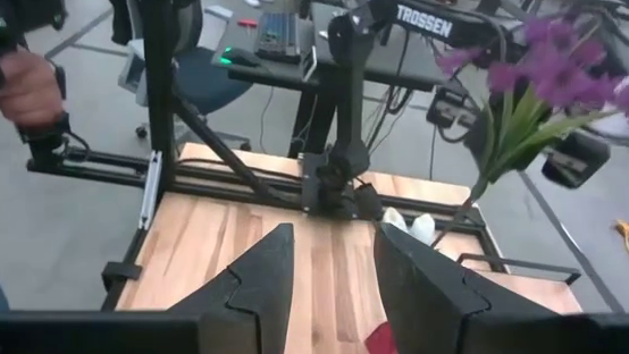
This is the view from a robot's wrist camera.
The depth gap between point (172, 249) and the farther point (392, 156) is 195.8 centimeters.
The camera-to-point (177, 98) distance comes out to 64.5 centimeters.
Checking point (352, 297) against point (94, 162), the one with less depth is point (352, 297).
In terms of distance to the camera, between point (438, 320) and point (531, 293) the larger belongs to point (531, 293).
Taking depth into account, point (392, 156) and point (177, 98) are 214.1 centimeters apart.
